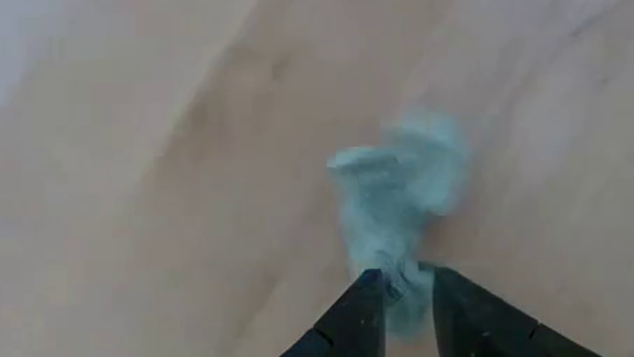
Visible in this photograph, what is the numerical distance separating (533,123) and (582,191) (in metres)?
0.021

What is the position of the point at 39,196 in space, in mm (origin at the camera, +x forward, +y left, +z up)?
(130, 75, -5)

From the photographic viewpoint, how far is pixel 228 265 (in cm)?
12.0

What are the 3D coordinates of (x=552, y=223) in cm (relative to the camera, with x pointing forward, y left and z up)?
(10.9, -6.0, -1.1)

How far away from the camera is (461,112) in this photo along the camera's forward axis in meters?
0.116

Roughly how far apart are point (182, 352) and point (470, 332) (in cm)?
7.9

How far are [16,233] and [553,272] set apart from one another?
143 millimetres

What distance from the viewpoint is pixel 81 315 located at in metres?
0.125

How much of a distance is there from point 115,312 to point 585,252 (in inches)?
4.85

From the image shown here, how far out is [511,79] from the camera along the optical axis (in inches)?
4.53

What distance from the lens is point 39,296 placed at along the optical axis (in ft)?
0.417

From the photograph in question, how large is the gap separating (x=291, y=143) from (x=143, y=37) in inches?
2.00

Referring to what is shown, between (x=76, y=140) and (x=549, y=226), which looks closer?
(x=549, y=226)

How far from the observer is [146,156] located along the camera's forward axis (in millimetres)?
127

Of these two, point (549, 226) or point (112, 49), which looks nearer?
point (549, 226)

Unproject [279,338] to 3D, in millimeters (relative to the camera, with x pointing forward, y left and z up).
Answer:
(116, 10, -41)

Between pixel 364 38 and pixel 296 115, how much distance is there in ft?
0.090

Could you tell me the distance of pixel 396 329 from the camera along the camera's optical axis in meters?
0.112

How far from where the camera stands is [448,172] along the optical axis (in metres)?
0.114

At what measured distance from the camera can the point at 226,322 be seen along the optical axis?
0.390 ft
